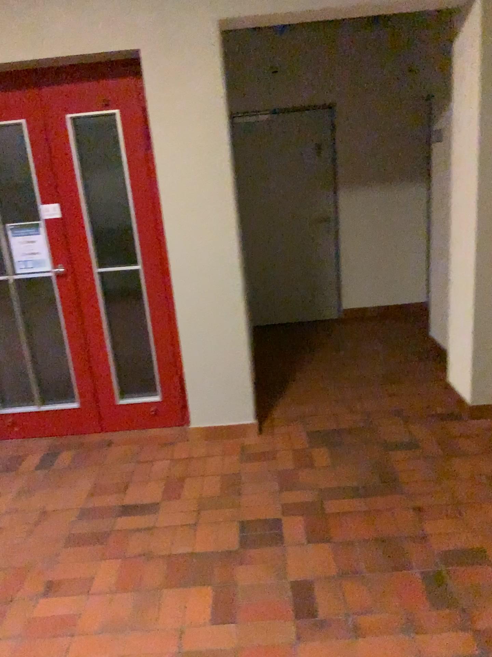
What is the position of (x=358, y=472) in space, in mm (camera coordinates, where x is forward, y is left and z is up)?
(2852, -597, -790)

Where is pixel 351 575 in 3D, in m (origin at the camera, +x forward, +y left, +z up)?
(2.16, -0.42, -1.01)

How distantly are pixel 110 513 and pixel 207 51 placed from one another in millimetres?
2361

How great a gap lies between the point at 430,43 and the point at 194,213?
7.94ft

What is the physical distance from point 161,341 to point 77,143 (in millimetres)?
1247

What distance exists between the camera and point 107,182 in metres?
3.15

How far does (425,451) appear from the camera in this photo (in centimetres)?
298

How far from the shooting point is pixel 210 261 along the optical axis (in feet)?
10.0

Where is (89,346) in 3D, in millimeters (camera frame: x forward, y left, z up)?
(3412, 973, -158)

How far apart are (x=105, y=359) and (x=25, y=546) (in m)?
1.23

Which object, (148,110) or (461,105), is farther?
(461,105)

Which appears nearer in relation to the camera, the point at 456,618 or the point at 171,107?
the point at 456,618

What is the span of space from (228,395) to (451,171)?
6.12 feet

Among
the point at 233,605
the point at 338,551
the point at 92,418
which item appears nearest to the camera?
the point at 233,605

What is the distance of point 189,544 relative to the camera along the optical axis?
2430 millimetres

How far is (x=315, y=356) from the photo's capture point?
4.56 metres

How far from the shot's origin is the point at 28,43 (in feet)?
9.02

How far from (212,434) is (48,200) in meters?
1.72

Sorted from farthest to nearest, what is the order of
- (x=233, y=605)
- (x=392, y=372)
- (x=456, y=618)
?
(x=392, y=372)
(x=233, y=605)
(x=456, y=618)

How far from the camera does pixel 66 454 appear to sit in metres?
3.32

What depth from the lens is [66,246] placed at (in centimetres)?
325

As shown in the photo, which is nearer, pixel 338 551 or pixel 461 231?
pixel 338 551

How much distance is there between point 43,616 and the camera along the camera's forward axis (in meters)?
2.10
